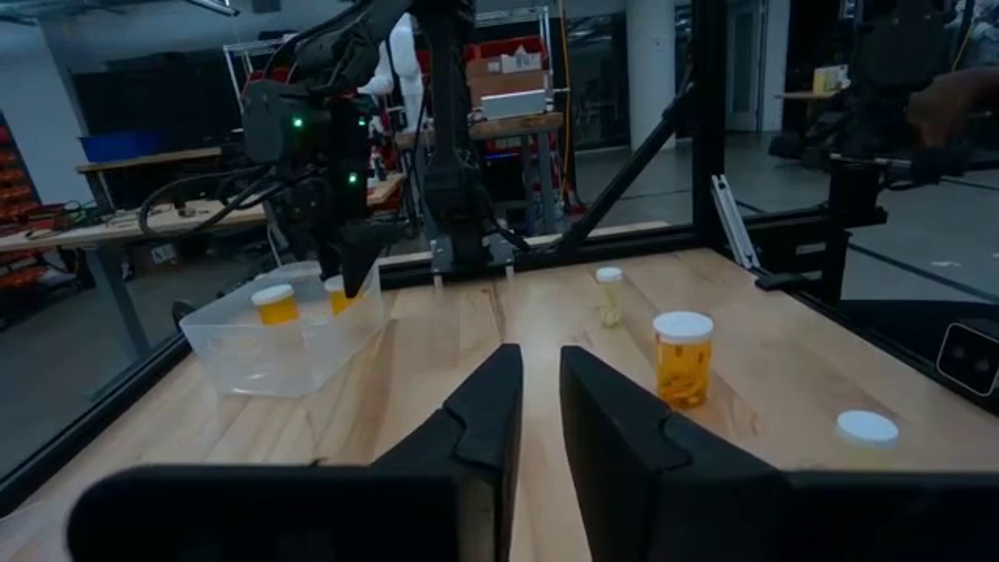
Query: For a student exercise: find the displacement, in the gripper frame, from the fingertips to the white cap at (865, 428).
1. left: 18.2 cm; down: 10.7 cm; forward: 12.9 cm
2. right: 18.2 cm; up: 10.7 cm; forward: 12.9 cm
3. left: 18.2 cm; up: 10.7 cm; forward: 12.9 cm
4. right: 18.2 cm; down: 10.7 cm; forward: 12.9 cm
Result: 4.
